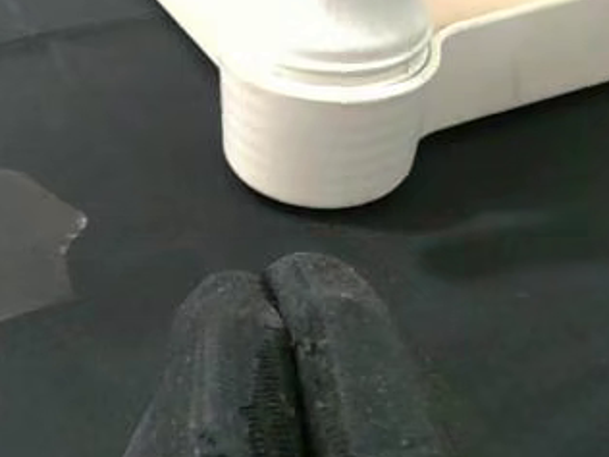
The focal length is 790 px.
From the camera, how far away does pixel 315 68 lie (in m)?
0.172

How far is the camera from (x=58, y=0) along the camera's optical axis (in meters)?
0.278

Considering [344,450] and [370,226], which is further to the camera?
[370,226]

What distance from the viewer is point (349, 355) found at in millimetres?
74

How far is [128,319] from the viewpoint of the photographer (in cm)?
17.3

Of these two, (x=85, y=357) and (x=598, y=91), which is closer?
(x=85, y=357)

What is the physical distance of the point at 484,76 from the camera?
0.688ft

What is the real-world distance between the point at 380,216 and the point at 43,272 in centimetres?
8.5

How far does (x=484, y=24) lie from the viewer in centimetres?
19.5

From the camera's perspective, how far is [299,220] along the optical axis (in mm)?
200

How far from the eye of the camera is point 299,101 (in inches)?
6.87

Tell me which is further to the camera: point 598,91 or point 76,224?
point 598,91

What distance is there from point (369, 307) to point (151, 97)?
0.171m

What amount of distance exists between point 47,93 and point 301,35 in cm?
10.1

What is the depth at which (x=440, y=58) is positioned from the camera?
0.195 m

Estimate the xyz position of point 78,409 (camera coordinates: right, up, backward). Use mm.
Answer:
(-45, -36, -155)

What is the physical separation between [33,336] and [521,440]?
10.3 centimetres

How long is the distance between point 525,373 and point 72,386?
9.5 centimetres

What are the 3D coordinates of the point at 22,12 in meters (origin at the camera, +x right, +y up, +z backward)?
(-0.100, 0.077, -0.270)

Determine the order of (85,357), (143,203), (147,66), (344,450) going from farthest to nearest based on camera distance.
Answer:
1. (147,66)
2. (143,203)
3. (85,357)
4. (344,450)

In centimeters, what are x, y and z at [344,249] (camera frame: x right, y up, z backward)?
(1.0, -0.5, -19.4)

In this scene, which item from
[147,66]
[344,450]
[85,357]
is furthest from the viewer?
[147,66]

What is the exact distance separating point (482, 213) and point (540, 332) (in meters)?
0.039
